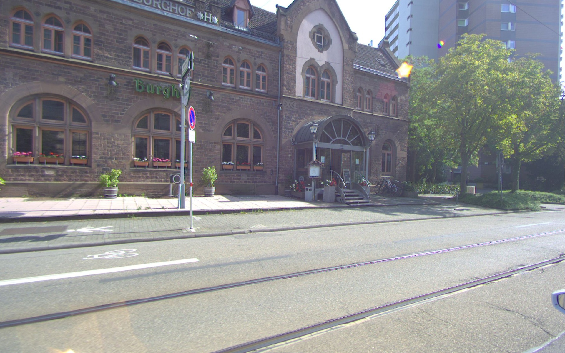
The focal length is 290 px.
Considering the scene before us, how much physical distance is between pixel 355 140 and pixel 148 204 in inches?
438

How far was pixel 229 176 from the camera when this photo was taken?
14.9 meters

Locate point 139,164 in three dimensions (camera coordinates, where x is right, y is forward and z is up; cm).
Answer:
(-647, 1286, 62)

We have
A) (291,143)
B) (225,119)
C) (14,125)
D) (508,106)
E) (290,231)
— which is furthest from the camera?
(508,106)

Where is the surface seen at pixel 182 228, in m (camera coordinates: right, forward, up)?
(-2.80, 7.90, -1.31)

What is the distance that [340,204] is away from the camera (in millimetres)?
13320

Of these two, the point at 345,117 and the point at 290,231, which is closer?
the point at 290,231

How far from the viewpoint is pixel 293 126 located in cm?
1620

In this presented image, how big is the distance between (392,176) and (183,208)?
15822mm

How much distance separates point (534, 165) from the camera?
132 ft

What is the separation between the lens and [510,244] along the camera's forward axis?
6.93 meters

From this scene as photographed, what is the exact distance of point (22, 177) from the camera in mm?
10833

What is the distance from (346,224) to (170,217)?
5845 mm

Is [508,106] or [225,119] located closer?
[225,119]

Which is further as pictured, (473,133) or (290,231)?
(473,133)

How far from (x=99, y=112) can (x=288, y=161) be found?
9.06 metres

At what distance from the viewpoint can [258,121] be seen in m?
15.6

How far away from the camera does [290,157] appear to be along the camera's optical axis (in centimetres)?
1615

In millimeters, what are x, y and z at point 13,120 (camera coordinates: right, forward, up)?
(-10062, 10773, 2094)

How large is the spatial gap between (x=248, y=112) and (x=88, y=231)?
9.76 metres

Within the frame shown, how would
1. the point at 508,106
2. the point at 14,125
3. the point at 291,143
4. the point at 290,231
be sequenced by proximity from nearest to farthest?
the point at 290,231, the point at 14,125, the point at 291,143, the point at 508,106

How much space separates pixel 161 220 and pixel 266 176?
25.1 feet

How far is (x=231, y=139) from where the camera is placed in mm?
15003
